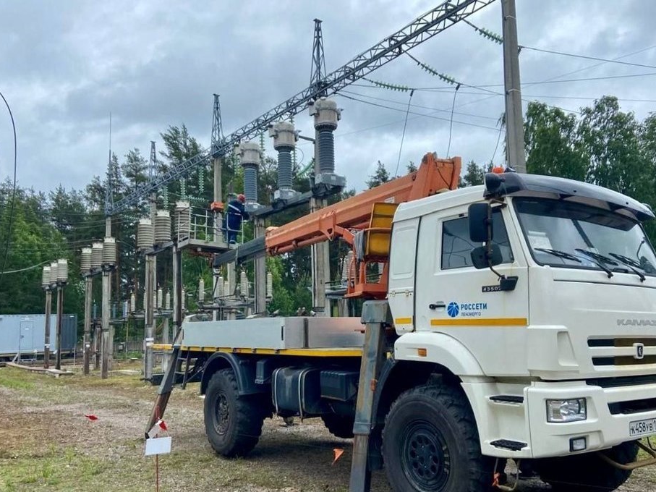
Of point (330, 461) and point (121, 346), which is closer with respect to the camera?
point (330, 461)

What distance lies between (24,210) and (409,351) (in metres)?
59.7

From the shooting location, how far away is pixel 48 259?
175 feet

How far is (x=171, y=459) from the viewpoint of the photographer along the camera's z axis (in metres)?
9.16

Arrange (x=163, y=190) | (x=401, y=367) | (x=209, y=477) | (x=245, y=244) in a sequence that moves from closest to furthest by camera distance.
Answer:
(x=401, y=367) → (x=209, y=477) → (x=245, y=244) → (x=163, y=190)

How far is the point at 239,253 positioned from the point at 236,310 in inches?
351

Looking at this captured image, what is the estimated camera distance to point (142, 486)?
25.1 feet

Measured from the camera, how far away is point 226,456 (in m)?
9.16

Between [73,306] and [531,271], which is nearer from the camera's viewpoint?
[531,271]

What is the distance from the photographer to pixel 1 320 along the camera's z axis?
128 feet

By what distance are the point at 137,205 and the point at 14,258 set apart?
43.5 feet

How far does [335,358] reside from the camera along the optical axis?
25.0 ft

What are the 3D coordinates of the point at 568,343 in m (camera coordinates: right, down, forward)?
(1.84, 0.74, 4.92)

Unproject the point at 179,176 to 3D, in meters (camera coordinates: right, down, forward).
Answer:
(-6.45, -2.99, 28.30)

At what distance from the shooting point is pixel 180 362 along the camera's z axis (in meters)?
10.9

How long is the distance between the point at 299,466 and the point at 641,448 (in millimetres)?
4250

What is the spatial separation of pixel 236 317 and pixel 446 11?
12.3 m

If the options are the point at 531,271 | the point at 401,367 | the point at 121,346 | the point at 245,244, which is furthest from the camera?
the point at 121,346

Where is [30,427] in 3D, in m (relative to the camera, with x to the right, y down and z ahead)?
(-5.74, 3.51, 12.69)

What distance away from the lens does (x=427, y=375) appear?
6157mm

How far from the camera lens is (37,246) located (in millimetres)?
53306

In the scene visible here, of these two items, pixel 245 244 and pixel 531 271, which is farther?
pixel 245 244

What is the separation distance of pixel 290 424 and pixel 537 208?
21.0ft
